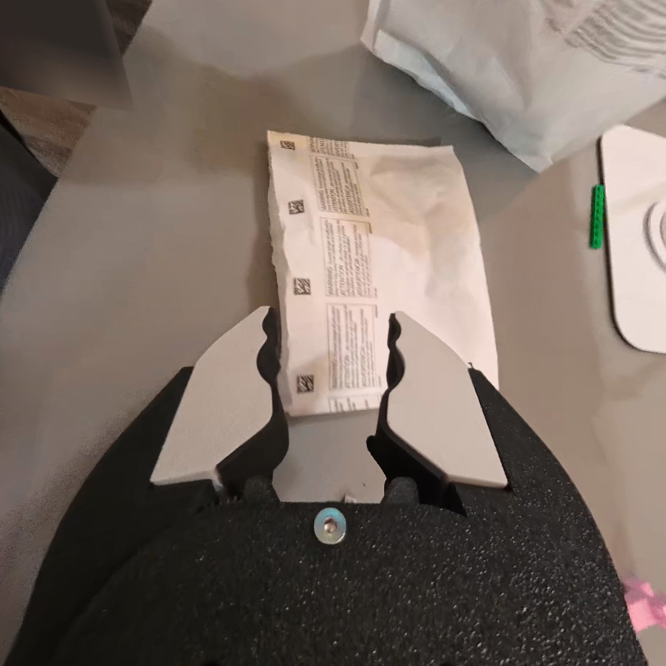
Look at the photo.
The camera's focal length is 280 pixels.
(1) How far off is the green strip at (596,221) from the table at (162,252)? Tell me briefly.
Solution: My estimate is 364 mm.
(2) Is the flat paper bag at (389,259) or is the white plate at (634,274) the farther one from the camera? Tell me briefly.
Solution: The white plate, I'd say.
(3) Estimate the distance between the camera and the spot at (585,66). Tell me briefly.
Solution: I'd estimate 159 mm.
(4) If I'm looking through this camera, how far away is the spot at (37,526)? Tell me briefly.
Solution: About 149 mm.
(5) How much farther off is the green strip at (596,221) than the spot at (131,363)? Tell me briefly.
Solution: It's 85 mm deeper.
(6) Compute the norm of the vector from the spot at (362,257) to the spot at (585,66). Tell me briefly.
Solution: Best guess: 163 mm.
